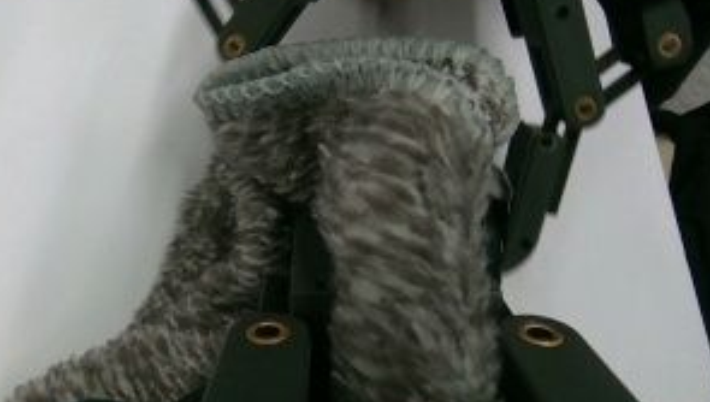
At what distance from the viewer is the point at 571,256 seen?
0.556ft

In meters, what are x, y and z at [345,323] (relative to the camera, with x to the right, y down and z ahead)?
(-0.002, 0.018, 0.076)

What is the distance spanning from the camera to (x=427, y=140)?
8.2 centimetres

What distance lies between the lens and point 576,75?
13.1 cm

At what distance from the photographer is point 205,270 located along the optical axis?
0.118m

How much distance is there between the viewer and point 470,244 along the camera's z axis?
3.07 inches

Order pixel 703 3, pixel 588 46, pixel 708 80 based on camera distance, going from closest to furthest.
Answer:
pixel 588 46, pixel 703 3, pixel 708 80

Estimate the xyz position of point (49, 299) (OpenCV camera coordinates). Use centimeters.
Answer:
(-8.7, 2.8, 14.2)

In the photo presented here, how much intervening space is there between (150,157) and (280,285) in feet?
0.304

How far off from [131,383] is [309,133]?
58mm

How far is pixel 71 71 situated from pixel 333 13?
0.097 meters

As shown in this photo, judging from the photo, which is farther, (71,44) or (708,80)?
(708,80)

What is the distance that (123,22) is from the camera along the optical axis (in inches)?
7.41

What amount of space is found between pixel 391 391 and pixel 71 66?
0.544 ft

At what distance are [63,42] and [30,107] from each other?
2.9cm

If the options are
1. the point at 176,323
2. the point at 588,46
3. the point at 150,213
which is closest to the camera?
the point at 176,323

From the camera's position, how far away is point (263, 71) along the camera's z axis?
104mm

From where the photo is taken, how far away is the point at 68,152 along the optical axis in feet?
0.533

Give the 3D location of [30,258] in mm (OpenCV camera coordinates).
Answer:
(-95, 17, 146)

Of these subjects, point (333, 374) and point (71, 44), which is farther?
point (71, 44)

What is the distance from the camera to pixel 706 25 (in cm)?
38.6

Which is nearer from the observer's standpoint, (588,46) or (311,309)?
(311,309)
